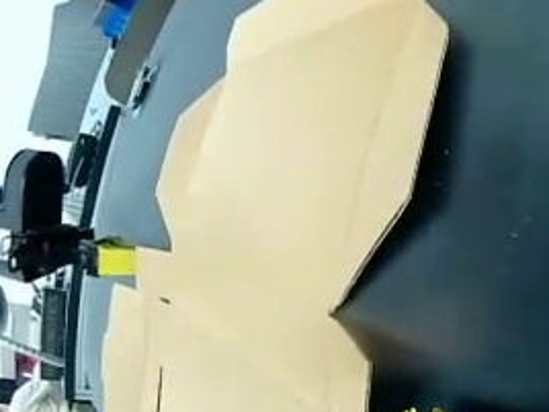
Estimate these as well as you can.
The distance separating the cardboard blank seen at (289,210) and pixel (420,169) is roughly 7.4 cm.
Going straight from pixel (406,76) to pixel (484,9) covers 3.9 cm.
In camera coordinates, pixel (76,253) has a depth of 36.3 cm.
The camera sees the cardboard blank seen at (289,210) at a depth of 19.6 cm.
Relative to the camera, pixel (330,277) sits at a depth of 16.0 cm.
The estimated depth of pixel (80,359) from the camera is 129.0 cm.
